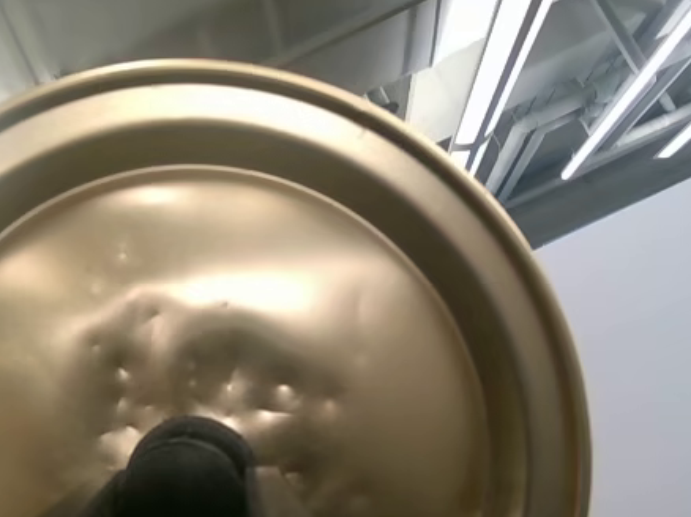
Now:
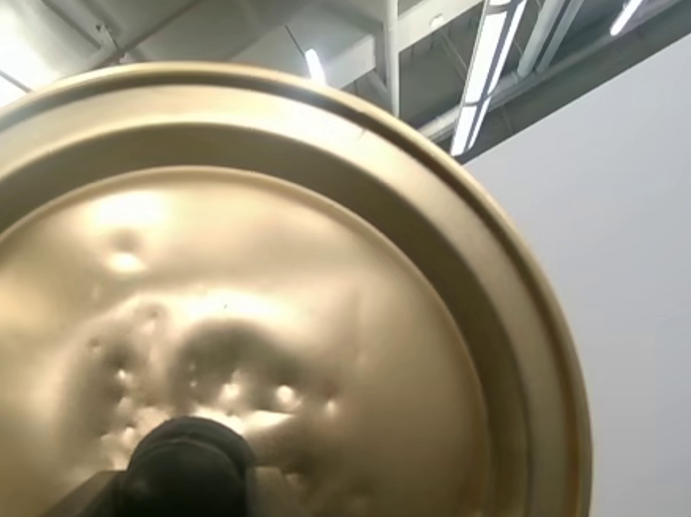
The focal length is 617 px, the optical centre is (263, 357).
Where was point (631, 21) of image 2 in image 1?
[579, 169]
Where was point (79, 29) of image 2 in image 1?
hidden
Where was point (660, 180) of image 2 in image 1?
[593, 330]
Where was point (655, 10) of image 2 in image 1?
[599, 162]
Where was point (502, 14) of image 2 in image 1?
[466, 152]
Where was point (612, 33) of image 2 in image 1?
[563, 177]
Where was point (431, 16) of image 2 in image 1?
hidden
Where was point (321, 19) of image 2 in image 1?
hidden
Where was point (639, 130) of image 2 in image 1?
[576, 285]
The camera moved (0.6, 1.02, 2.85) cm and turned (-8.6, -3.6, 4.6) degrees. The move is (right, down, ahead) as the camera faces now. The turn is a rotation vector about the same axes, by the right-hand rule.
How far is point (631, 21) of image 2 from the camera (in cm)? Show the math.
Same point in image 1: (579, 169)
Lens distortion: small
Without the rotation = (579, 169) rotated by (8.6, 3.6, -4.6) degrees = (630, 23)
Parallax in y = 23 - 21 = 2 px, too small to triangulate
Estimated depth ~ 439.2 cm
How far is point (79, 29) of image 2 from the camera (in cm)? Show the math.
Same point in image 1: hidden, so can't triangulate
Estimated depth ~ 247.1 cm
